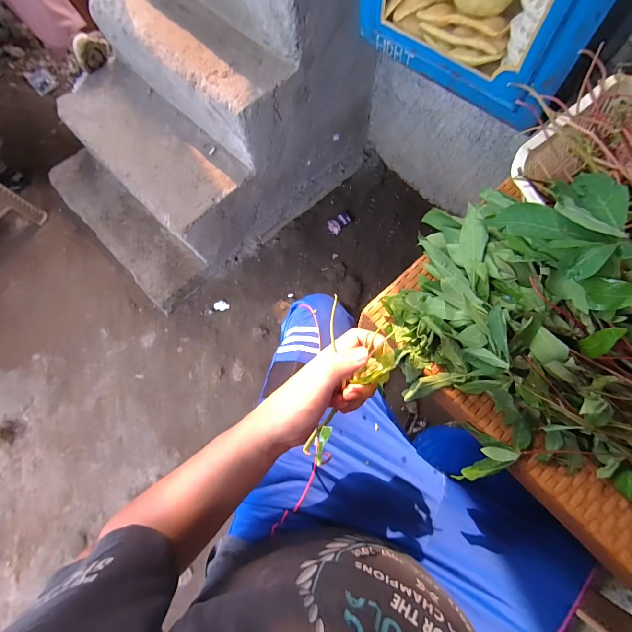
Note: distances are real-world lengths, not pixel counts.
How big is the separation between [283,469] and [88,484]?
3.120ft

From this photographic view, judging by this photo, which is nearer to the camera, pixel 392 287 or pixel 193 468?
pixel 193 468

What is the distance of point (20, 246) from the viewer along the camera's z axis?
1320mm

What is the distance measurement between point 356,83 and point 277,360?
1.02 meters

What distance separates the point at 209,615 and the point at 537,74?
31.48 inches

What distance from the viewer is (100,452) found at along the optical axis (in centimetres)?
105.3

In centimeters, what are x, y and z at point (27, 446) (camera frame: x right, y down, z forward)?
(-97.7, 44.0, 106.2)

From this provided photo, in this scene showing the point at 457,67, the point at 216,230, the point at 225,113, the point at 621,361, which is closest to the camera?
the point at 621,361

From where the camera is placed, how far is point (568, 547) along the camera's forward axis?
43.9cm

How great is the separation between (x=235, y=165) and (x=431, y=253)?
32.86 inches

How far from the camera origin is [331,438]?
0.47 metres

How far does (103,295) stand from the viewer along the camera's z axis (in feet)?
4.01

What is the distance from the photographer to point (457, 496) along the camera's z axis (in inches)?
17.99

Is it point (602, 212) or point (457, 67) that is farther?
point (457, 67)

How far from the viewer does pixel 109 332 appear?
46.75 inches

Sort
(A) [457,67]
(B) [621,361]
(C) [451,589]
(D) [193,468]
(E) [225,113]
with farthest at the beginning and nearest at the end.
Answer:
(E) [225,113] > (A) [457,67] > (C) [451,589] > (B) [621,361] > (D) [193,468]

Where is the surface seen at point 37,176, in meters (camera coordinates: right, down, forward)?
(-1.269, -0.637, 1.432)

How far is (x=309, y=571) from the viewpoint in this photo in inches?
12.33

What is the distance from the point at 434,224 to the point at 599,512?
39.6 cm

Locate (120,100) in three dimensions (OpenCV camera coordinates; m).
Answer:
(-0.703, -0.774, 1.128)

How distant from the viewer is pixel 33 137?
1.48 metres

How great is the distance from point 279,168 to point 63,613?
113.9 centimetres

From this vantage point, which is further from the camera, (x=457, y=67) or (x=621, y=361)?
(x=457, y=67)
